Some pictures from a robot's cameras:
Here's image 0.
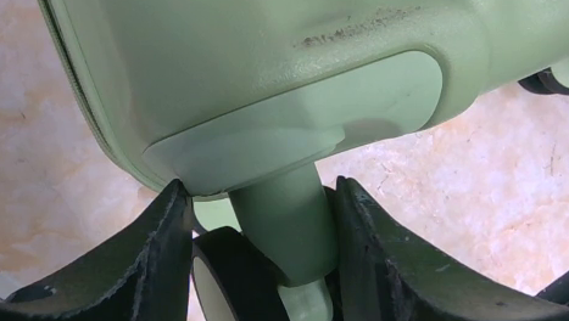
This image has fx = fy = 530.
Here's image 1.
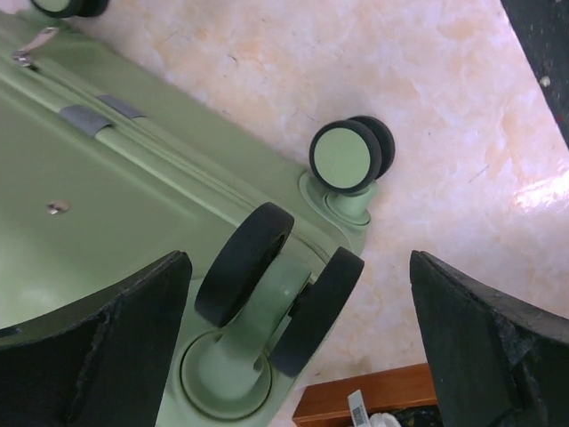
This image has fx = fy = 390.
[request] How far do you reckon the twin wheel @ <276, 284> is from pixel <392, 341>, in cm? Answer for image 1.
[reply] roughly 29 centimetres
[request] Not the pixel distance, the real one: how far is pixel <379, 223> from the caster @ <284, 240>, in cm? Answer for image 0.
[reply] roughly 4 centimetres
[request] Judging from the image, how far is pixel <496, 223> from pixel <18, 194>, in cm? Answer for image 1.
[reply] roughly 32 centimetres
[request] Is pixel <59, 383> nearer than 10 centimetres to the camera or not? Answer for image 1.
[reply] yes
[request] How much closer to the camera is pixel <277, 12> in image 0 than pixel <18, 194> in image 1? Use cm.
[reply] 9 centimetres
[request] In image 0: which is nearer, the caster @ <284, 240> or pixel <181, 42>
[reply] pixel <181, 42>
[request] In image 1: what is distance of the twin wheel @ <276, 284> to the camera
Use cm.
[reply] roughly 15 centimetres
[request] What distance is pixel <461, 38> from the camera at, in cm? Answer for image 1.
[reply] roughly 26 centimetres
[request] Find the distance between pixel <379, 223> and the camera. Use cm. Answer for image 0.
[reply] roughly 11 centimetres
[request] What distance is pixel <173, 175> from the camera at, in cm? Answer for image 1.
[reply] roughly 24 centimetres
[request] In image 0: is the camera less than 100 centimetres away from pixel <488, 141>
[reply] yes
